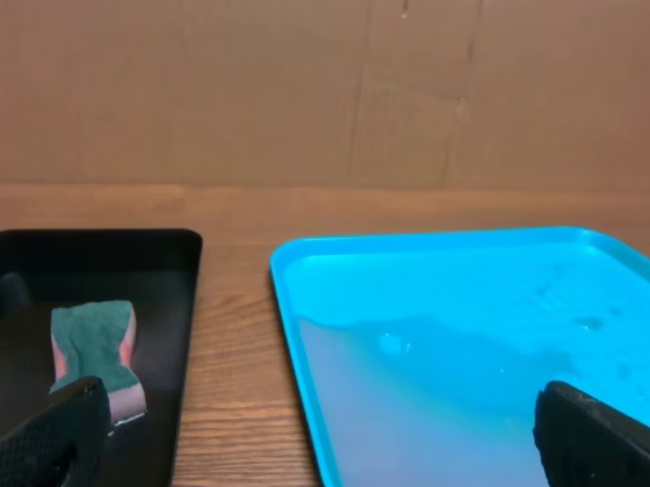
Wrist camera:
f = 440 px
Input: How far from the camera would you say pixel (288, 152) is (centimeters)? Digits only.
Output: 59.9
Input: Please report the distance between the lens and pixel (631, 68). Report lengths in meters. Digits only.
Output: 0.617
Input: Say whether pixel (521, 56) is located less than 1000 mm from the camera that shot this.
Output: yep
